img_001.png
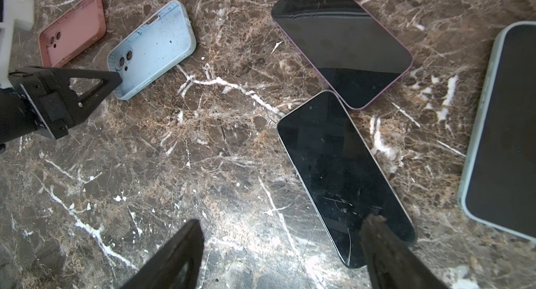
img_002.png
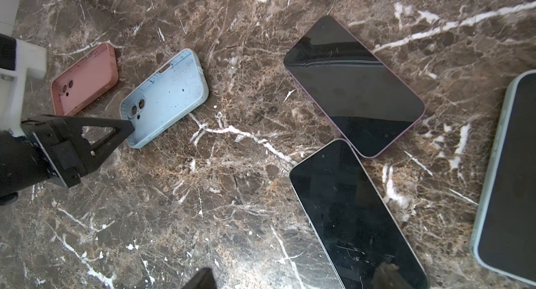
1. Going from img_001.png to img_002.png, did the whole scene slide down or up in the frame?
down
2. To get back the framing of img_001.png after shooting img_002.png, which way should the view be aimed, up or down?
down
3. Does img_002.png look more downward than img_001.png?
no
